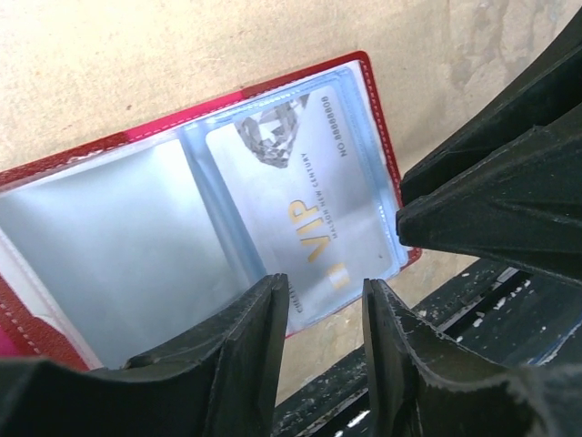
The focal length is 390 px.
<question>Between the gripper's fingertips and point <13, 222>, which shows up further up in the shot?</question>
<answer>In the shot, point <13, 222> appears further up.</answer>
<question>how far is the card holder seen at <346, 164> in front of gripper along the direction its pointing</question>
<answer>0.047 m along the approach axis.</answer>
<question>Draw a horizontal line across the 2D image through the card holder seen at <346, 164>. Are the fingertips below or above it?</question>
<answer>In the 2D image, the fingertips are below the card holder seen at <346, 164>.</answer>
